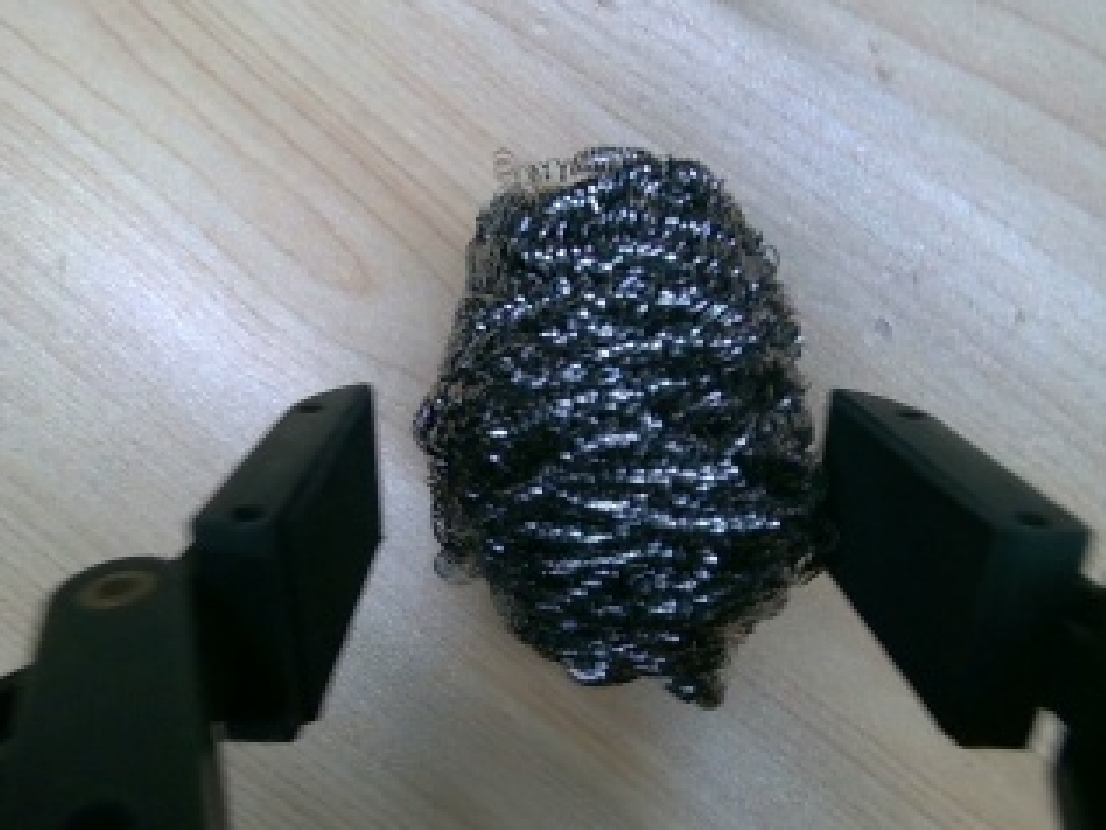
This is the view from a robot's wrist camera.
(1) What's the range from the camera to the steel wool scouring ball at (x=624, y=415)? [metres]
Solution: I'd estimate 0.086 m.
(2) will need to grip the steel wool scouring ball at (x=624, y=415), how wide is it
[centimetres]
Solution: 4.3 cm
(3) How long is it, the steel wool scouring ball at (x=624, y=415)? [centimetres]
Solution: around 6.1 cm
